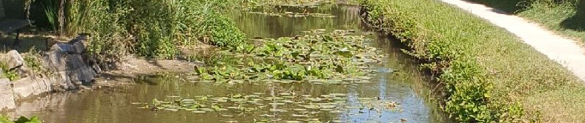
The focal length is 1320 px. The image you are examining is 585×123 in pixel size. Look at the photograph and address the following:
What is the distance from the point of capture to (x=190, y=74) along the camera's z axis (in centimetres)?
1756

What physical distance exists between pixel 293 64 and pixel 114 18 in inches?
98.8

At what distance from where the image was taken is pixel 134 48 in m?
18.7

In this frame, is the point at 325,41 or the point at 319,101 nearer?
the point at 319,101

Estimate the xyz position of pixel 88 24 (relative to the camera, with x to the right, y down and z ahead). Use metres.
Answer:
(-2.70, -0.50, 17.89)

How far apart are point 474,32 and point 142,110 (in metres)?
6.08

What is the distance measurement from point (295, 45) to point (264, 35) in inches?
112

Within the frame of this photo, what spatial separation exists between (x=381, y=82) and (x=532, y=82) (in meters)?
4.09

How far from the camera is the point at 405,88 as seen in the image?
16423mm

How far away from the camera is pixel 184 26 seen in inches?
802

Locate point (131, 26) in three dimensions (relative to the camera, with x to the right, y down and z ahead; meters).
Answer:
(-2.23, -0.49, 18.64)

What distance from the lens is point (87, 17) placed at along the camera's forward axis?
58.7 ft

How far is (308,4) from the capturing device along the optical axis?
31.7 meters

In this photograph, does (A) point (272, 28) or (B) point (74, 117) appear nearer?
(B) point (74, 117)

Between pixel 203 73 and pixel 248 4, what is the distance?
13090 mm

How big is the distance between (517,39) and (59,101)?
22.4 feet

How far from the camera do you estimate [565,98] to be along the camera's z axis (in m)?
11.8

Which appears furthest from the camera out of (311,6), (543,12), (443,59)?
(311,6)

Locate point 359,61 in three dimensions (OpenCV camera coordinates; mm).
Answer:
(975, 5, 19041)

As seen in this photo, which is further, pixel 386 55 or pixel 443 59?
pixel 386 55

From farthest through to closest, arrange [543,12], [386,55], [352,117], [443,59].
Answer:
[543,12], [386,55], [443,59], [352,117]

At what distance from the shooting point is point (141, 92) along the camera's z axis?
52.7ft

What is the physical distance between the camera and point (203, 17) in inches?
827
